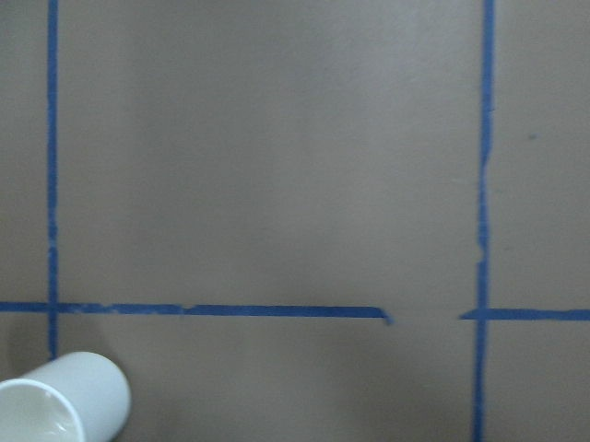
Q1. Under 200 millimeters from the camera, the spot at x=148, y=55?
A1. no

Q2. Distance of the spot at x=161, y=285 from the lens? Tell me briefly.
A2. Around 397 millimeters.

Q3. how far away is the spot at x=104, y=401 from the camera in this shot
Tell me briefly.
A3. Looks like 361 millimeters.

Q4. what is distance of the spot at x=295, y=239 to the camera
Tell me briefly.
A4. Roughly 389 millimeters.

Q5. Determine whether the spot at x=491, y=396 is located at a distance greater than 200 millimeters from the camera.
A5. yes

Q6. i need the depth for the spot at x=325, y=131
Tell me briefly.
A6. 386 millimeters.

